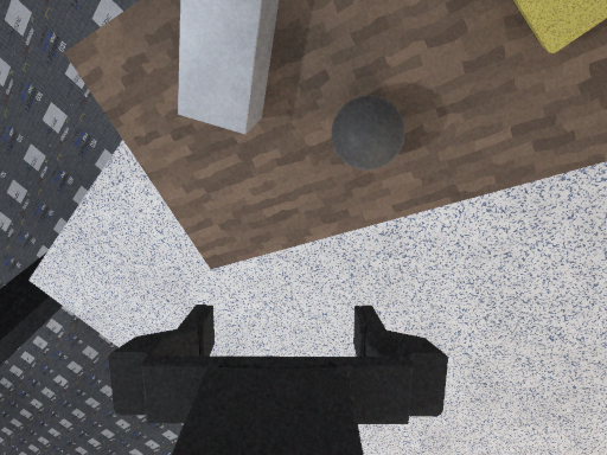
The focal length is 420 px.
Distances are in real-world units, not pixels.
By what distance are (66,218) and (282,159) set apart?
5.248ft

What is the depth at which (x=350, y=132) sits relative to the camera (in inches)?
13.56

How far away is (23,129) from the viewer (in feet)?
5.050

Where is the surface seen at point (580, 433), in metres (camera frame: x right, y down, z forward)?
(0.356, 0.264, 0.546)

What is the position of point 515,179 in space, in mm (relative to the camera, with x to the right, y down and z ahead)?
(195, -44, 392)

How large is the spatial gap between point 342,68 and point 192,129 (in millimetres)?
171

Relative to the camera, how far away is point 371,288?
0.504m

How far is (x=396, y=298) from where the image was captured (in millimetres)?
502

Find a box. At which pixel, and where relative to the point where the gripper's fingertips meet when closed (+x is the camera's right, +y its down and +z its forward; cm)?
[225,61], offset (-5.6, -18.0, 16.7)

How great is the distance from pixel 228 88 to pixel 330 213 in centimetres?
17.1

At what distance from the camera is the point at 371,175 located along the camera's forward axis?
0.426 m

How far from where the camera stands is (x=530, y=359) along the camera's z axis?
19.75 inches

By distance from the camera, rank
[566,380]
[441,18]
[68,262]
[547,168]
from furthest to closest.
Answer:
[68,262] > [566,380] > [547,168] > [441,18]

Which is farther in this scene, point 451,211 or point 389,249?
point 389,249

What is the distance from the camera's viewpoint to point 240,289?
0.560 meters

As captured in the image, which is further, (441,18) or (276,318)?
(276,318)

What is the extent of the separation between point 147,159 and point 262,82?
0.179m

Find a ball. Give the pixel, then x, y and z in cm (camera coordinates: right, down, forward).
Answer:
[368, 132], at (5.2, -7.6, 33.9)

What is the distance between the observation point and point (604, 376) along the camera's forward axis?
0.488 m
